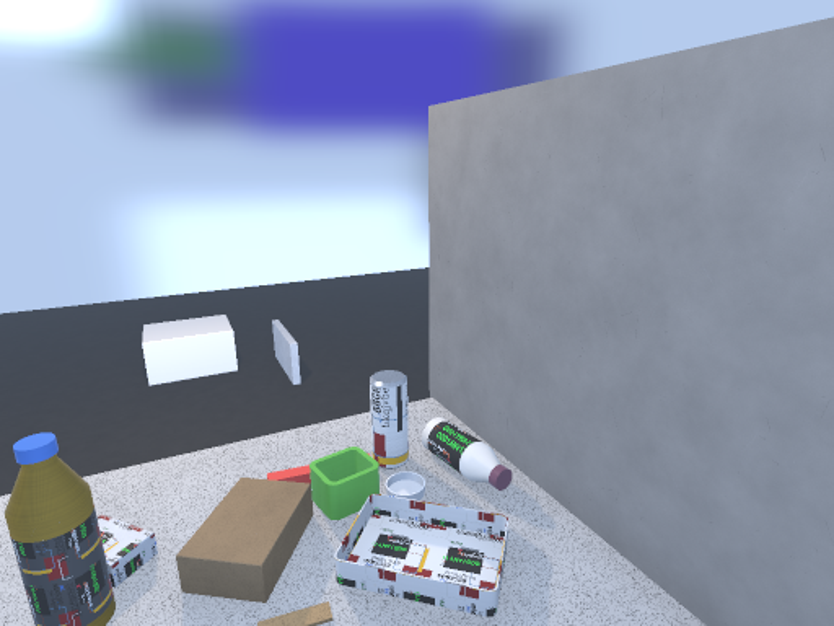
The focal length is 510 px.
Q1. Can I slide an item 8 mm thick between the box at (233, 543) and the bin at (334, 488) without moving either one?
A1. yep

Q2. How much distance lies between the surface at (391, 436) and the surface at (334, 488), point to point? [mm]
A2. 123

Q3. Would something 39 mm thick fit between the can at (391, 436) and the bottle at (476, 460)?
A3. nope

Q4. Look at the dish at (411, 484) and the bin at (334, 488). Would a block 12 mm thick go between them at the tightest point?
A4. nope

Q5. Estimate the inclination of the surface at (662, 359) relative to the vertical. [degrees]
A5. 0

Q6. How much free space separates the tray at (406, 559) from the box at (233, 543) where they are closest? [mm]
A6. 59

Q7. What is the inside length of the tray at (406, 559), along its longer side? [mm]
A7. 166

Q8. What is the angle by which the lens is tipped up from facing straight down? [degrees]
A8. 74

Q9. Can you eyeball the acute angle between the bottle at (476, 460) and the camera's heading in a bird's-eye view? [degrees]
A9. 35

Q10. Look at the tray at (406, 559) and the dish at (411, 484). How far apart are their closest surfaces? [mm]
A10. 25

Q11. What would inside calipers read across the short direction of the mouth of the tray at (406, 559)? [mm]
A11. 111

